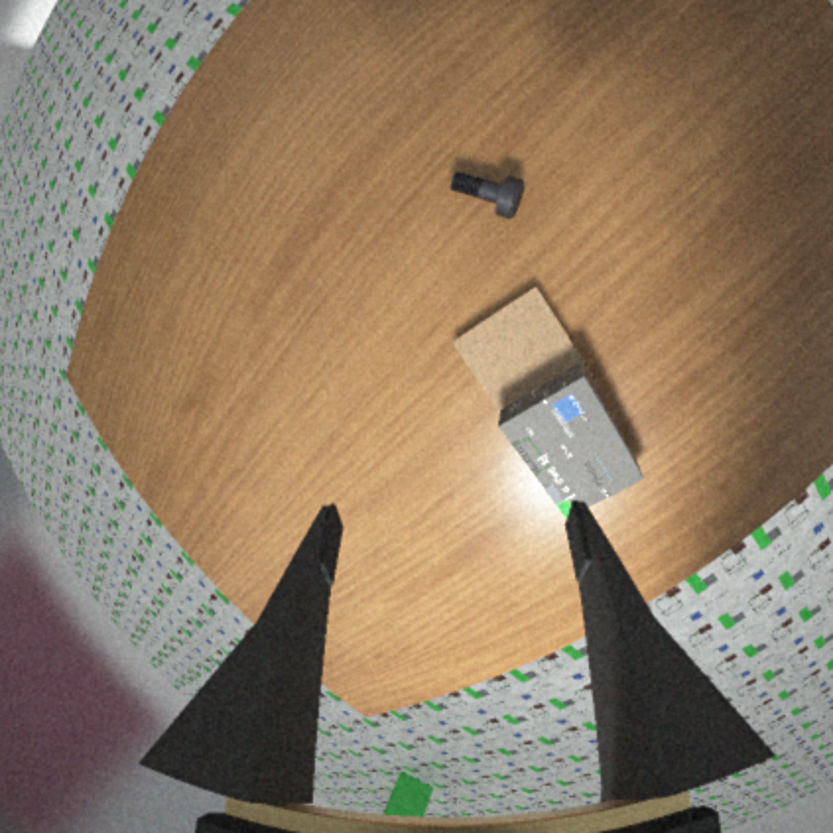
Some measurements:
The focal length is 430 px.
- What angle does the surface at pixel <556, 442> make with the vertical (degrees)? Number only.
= 82
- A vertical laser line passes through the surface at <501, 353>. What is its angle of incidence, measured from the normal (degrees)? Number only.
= 0
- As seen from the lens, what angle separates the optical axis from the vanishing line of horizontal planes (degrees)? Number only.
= 63
